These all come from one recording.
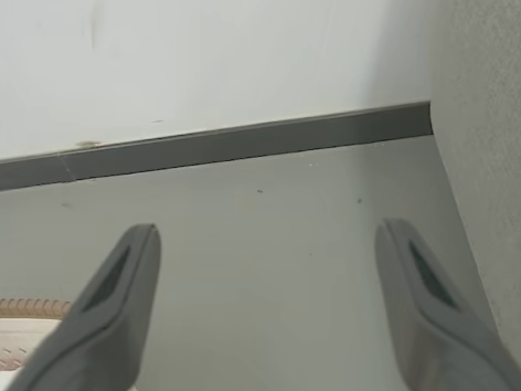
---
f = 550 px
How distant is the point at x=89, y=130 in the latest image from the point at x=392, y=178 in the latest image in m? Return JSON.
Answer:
{"estimate_m": 0.321}
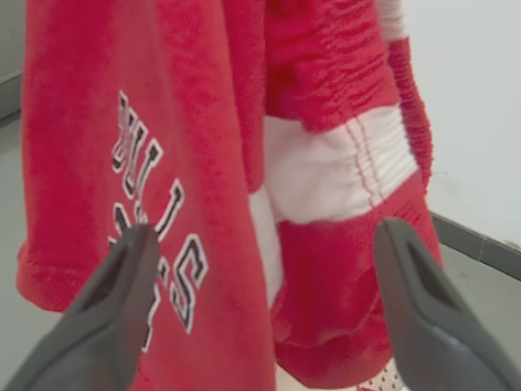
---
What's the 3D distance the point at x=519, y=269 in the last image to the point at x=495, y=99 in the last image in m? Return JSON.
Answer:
{"estimate_m": 0.230}
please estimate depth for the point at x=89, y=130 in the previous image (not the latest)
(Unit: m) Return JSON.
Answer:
{"estimate_m": 0.581}
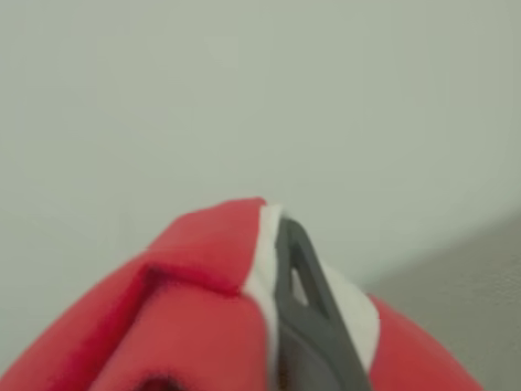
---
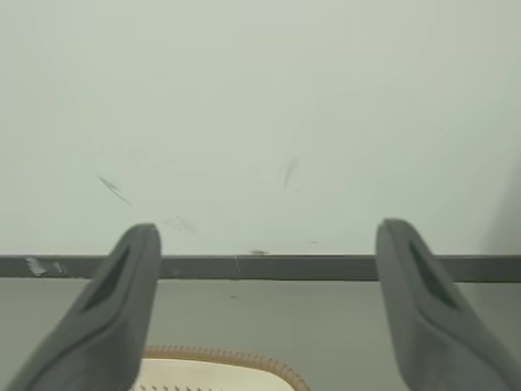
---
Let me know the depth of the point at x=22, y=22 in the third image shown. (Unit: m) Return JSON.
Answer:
{"estimate_m": 0.357}
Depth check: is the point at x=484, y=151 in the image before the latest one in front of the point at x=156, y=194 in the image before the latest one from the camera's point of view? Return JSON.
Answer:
{"estimate": false}
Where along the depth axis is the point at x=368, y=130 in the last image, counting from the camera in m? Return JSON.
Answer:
{"estimate_m": 0.622}
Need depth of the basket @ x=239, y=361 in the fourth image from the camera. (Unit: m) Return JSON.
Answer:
{"estimate_m": 0.508}
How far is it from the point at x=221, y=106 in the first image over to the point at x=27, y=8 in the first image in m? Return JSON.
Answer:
{"estimate_m": 0.197}
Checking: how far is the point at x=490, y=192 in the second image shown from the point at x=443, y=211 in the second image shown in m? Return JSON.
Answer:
{"estimate_m": 0.082}
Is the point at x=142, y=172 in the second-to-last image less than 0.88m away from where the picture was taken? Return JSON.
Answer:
{"estimate": true}
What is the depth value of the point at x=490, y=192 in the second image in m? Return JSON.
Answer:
{"estimate_m": 0.683}
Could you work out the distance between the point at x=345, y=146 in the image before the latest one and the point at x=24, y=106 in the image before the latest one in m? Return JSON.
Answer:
{"estimate_m": 0.283}
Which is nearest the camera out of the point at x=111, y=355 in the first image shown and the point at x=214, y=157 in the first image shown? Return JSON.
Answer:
{"estimate": "point at x=111, y=355 in the first image shown"}
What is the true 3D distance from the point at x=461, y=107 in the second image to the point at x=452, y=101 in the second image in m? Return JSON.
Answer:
{"estimate_m": 0.013}
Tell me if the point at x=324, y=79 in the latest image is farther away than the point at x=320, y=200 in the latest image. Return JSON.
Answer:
{"estimate": false}
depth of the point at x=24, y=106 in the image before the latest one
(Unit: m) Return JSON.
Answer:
{"estimate_m": 0.381}
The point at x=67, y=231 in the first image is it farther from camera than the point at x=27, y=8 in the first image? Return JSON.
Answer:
{"estimate": true}
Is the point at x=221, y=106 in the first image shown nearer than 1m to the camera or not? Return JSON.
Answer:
{"estimate": true}
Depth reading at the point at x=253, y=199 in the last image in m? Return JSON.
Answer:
{"estimate_m": 0.718}
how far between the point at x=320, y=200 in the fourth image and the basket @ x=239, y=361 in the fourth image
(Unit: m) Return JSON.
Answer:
{"estimate_m": 0.260}
